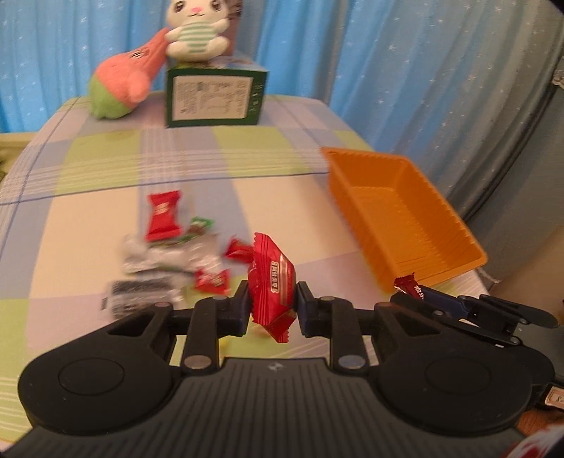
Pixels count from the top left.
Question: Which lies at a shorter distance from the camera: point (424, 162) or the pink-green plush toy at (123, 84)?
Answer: Should be the pink-green plush toy at (123, 84).

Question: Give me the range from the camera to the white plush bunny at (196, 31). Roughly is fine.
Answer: Somewhere near 391 millimetres.

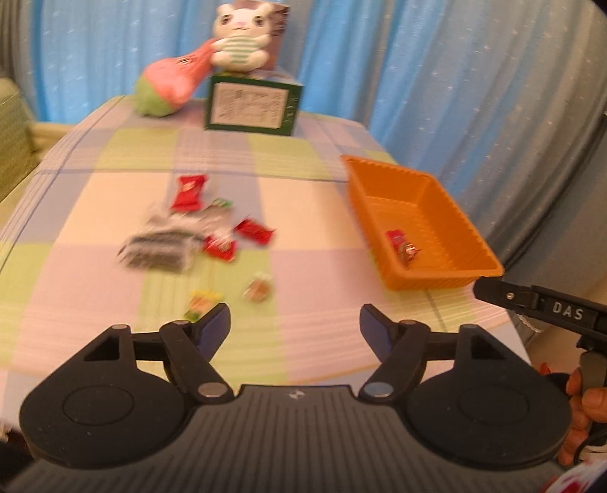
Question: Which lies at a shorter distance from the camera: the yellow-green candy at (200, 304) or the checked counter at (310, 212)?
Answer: Should be the yellow-green candy.

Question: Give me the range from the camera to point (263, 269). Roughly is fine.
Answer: Somewhere near 343 millimetres.

